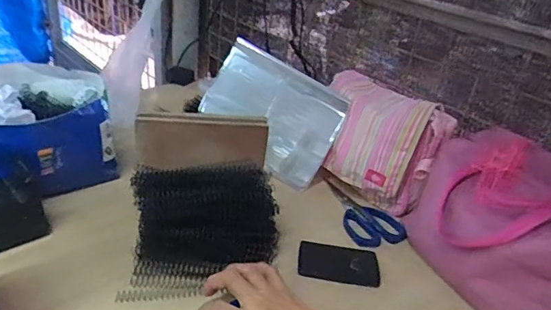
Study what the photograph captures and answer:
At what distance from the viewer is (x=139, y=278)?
55.8 cm

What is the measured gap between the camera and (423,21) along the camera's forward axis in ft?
2.55

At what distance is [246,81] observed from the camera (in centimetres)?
88.1

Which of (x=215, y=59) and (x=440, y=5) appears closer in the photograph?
(x=440, y=5)

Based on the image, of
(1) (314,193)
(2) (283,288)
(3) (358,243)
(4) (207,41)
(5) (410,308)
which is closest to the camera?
(2) (283,288)

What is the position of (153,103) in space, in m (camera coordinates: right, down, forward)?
(-0.272, -0.115, 1.053)

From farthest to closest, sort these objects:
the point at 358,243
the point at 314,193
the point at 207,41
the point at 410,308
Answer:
1. the point at 207,41
2. the point at 314,193
3. the point at 358,243
4. the point at 410,308

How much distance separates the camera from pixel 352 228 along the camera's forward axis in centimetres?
71.5

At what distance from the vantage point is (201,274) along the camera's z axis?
1.900ft

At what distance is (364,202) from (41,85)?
1.884 ft

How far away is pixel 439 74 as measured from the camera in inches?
31.24

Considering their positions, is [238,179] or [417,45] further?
[417,45]

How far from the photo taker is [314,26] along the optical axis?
36.83 inches

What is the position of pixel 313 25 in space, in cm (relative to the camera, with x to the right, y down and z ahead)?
(7.3, -25.1, 93.8)

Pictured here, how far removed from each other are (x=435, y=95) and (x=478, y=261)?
1.039ft

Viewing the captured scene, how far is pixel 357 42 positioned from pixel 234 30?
0.38 metres

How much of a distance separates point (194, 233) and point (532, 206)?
392mm

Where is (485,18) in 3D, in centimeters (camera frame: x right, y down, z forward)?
(30.2, -19.7, 70.9)

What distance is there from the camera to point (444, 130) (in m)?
0.71

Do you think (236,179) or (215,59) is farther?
(215,59)

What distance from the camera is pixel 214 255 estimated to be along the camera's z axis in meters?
0.59

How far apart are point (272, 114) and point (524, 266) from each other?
1.461 feet

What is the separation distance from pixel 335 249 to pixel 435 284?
13.3cm
